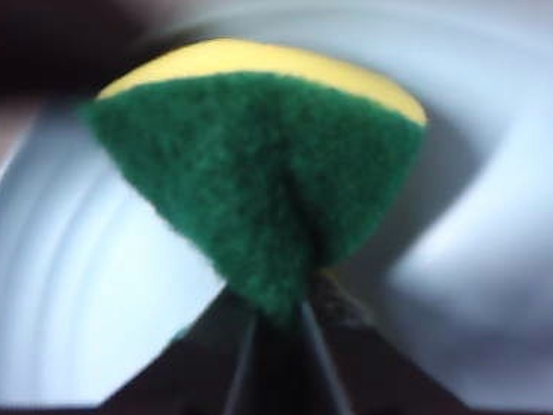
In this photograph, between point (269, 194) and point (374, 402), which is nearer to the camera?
point (374, 402)

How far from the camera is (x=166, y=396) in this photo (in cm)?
8.5

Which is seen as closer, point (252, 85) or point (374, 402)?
point (374, 402)

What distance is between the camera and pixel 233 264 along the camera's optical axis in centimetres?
11.9

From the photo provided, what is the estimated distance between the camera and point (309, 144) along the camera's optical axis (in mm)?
134

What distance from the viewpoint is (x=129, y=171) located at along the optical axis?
0.138 meters

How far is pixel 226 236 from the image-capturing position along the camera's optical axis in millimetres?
119

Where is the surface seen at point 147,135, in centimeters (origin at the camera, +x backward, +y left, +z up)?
(-13.3, 2.6, 1.4)

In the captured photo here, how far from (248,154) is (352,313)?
1.39 inches

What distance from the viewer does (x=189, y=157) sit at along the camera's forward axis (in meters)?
0.125

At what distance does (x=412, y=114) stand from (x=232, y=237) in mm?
93

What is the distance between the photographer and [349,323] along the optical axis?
10.5cm

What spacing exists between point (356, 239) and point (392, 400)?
0.062 meters

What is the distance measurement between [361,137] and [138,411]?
9.5 cm

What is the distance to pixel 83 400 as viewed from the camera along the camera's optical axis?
21.9 cm

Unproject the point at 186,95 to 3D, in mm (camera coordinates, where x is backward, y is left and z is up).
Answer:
(-131, 18, 22)

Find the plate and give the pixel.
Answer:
(534,169)
